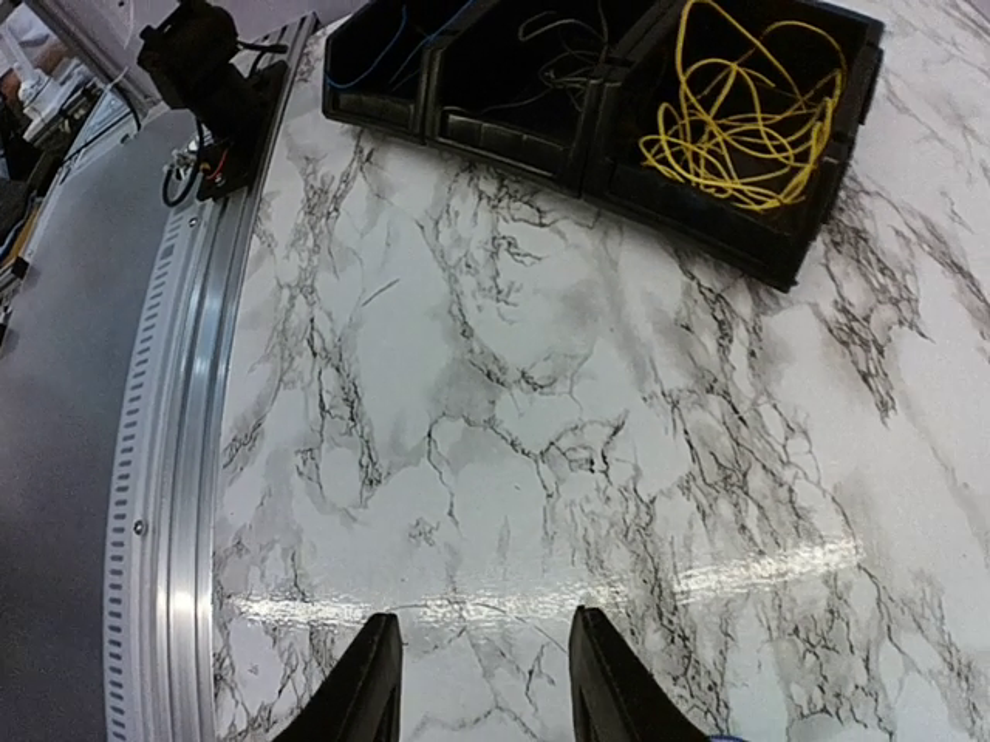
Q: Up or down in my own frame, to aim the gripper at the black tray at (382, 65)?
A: up
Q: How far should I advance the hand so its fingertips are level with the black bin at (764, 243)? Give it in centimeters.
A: 15.8
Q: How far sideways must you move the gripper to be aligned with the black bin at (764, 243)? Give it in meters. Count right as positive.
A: +0.130
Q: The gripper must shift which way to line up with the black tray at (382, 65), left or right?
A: left
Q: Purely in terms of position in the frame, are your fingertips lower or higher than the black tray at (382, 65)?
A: lower
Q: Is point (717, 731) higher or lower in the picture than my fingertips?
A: lower
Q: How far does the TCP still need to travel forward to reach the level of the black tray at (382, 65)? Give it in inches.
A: 15.2
